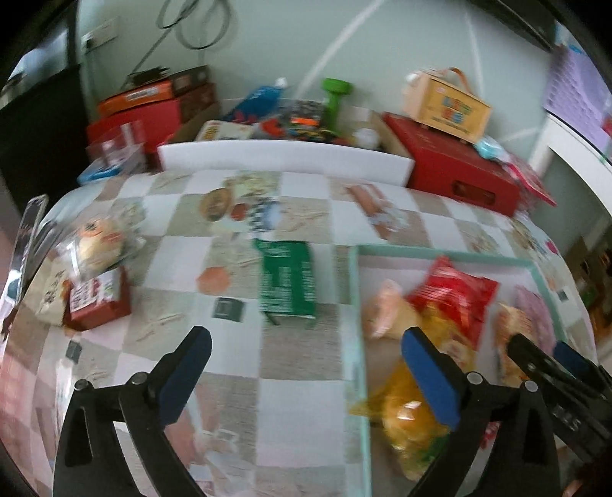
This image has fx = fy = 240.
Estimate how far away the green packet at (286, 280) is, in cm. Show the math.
Real size ≈ 4.0 cm
Opposite edges: (261, 282), (313, 278)
Apparent size = √((313 - 261)² + (282 - 278)²) = 52 px
Distance = focal length · real size / apparent size = 240 · 4.0 / 52 = 18.5 cm
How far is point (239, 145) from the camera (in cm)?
30.4
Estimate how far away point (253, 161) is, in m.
0.320
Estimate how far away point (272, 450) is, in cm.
12.0
